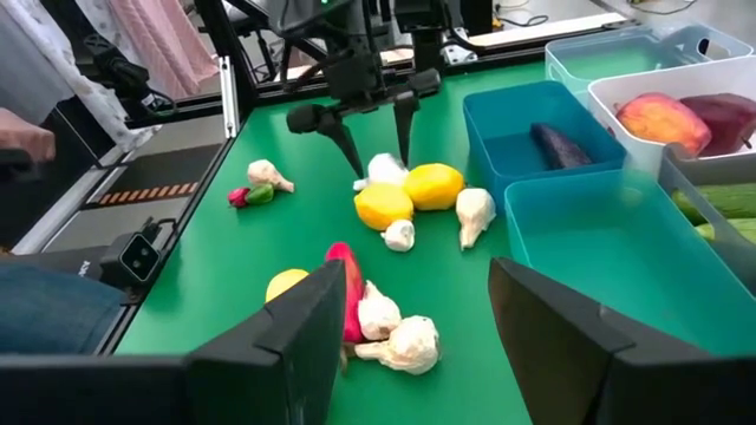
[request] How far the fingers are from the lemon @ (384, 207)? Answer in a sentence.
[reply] The lemon @ (384, 207) is 301 mm away.
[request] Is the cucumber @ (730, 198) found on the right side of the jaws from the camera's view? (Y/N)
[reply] Y
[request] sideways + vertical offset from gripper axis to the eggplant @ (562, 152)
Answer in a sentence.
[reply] The sideways and vertical offset from the gripper's axis to the eggplant @ (562, 152) is 198 mm to the right and 32 mm down.
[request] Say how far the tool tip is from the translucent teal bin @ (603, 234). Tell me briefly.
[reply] 337 mm, roughly.
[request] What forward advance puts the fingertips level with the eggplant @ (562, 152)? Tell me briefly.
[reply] About 333 mm, forward only.
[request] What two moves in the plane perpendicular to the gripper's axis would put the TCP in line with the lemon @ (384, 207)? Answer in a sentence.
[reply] The in-plane displacement from the gripper axis to the lemon @ (384, 207) amounts to 4 mm to the left and 82 mm down.
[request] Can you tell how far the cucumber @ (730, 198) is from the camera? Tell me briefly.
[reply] Approximately 330 mm.
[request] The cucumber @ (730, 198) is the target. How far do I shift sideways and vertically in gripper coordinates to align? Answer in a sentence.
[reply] Aligning the claw with the cucumber @ (730, 198) in the end effector's frame takes 295 mm to the right and 49 mm down.
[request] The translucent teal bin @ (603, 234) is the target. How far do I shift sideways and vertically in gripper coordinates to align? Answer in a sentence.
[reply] Move 210 mm to the right and 95 mm down.
